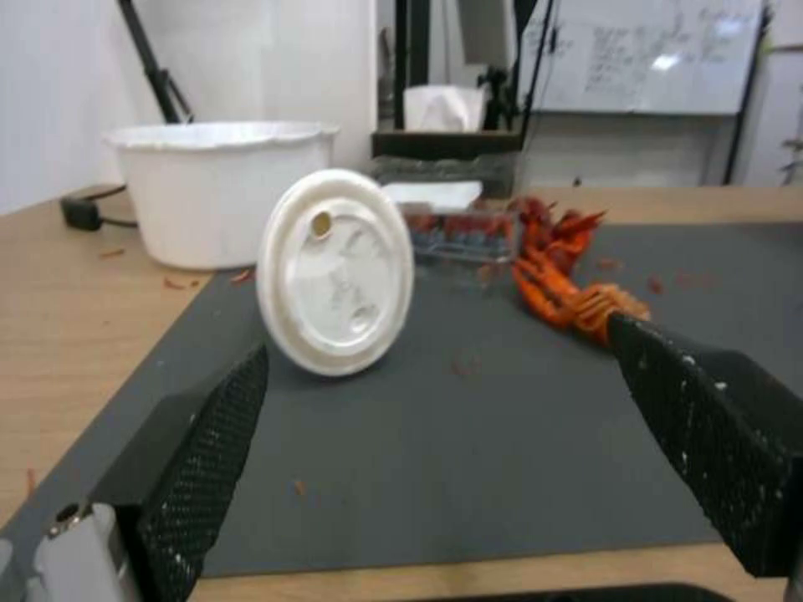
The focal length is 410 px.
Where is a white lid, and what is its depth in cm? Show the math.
Location: (335, 253)
Opposite edges: (257, 272), (412, 272)
Apparent size = 412 − 257 = 155 px
True size ≈ 8.9 cm
Depth = focal length × true size / apparent size = 410 × 8.9 / 155 = 23.5 cm
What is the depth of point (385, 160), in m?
0.534
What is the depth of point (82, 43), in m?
0.645
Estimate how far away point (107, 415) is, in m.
0.221
